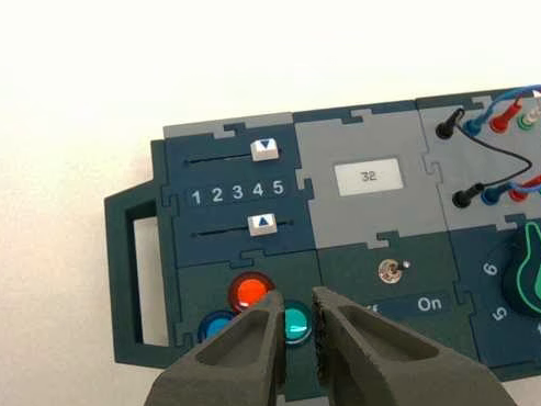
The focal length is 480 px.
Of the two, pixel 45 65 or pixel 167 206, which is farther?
pixel 45 65

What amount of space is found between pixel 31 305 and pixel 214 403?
1.234ft

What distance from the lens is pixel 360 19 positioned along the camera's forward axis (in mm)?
498

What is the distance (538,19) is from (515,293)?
338 mm

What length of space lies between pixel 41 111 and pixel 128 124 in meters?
0.082

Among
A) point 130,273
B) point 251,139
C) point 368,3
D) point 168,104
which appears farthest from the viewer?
point 368,3

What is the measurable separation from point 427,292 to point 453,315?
0.078 feet

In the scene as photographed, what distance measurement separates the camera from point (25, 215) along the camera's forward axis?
414 mm

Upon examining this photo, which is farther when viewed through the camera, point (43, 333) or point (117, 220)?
point (43, 333)

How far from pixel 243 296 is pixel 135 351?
0.083 meters

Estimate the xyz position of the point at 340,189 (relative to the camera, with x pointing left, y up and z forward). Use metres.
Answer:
(-0.052, 0.010, 0.355)

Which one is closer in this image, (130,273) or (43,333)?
(130,273)

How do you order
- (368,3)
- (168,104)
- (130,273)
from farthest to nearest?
(368,3)
(168,104)
(130,273)

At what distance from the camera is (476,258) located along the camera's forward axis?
1.129ft

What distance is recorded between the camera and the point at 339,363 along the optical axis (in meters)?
0.109

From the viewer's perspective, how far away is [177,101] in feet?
1.499

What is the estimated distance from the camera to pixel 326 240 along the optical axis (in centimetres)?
34.2

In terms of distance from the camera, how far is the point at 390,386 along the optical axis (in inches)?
3.02

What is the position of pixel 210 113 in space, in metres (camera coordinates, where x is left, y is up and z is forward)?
(0.057, 0.084, 0.456)

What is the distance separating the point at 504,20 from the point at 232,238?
38.8 cm

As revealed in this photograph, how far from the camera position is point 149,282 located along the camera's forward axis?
15.58 inches

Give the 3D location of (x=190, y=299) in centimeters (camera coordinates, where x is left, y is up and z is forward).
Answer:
(5.5, -6.6, 32.4)

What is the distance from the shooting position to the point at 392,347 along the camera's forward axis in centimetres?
9.4
